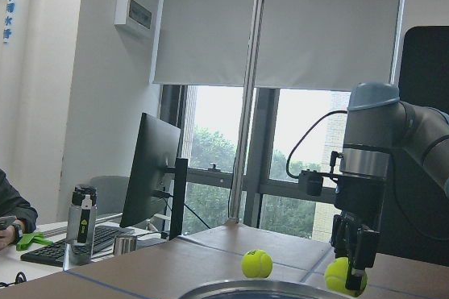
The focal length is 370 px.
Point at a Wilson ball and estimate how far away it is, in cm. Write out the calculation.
Pixel: (256, 263)
Edges: (241, 263), (272, 263)
Size in the image = 272 - 241 = 31 px
Physical size ≈ 6.4 cm
Depth = focal length × physical size / size in the image = 370 × 6.4 / 31 = 76.4 cm
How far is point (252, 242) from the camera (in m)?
1.158
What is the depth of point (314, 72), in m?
2.518
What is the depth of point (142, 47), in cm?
274.1
